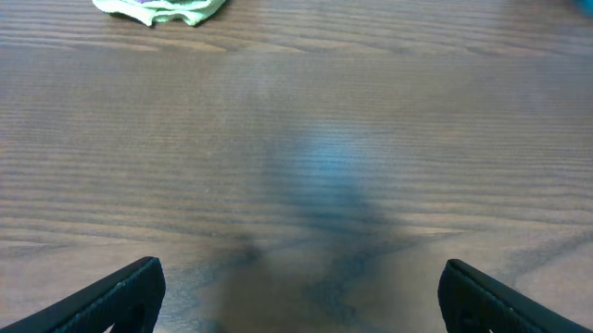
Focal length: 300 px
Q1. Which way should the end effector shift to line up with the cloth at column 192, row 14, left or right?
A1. left

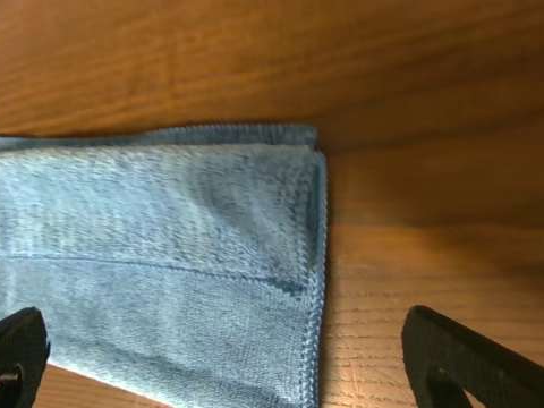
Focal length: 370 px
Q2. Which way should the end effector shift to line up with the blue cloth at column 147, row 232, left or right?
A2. left

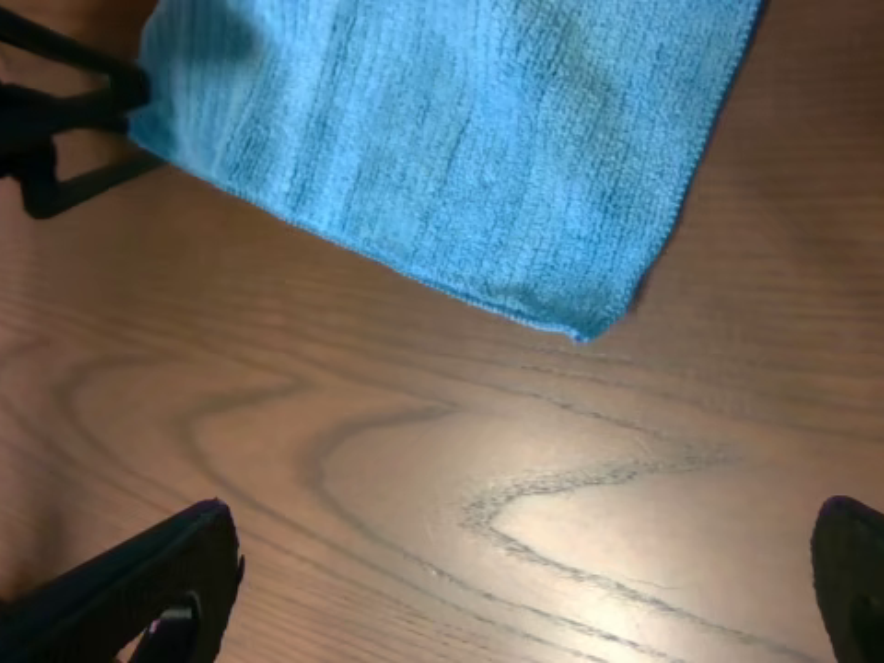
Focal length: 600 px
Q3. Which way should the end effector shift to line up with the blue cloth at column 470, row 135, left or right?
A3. left

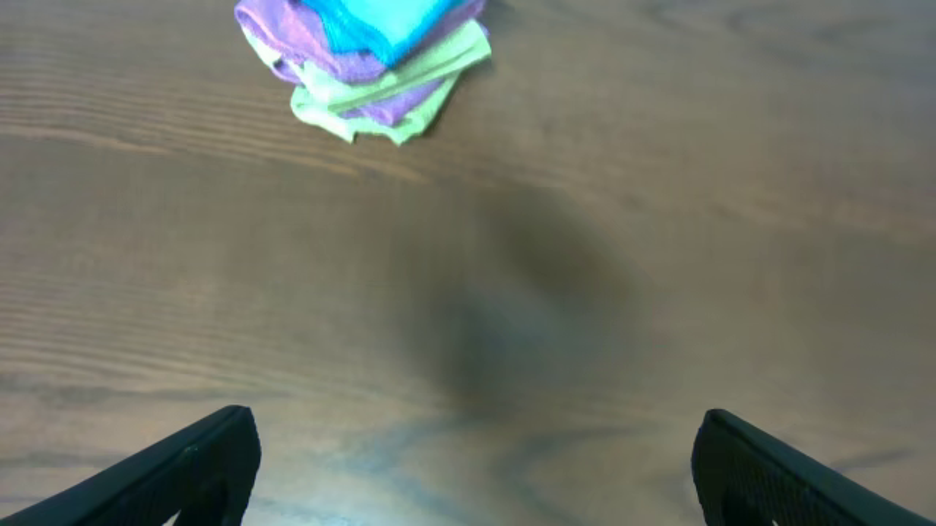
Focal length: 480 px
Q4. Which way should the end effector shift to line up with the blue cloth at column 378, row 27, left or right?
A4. left

